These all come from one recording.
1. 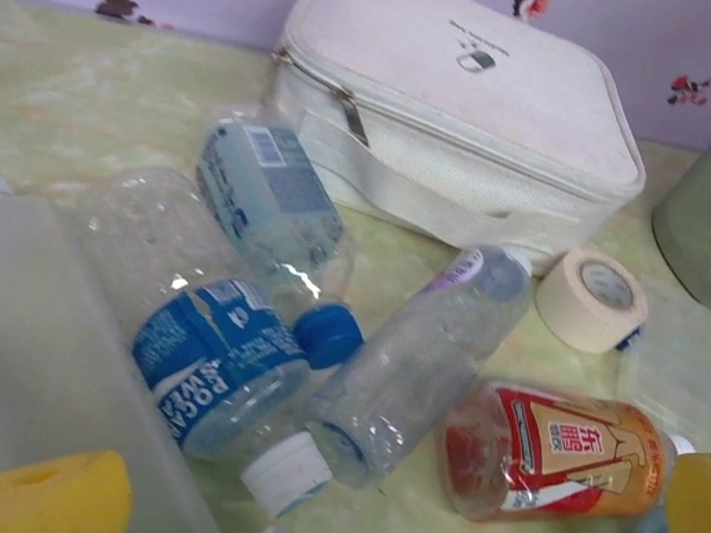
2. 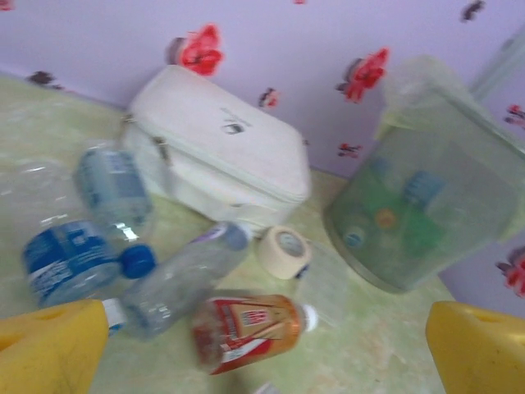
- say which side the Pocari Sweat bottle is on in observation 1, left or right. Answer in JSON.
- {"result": "left"}
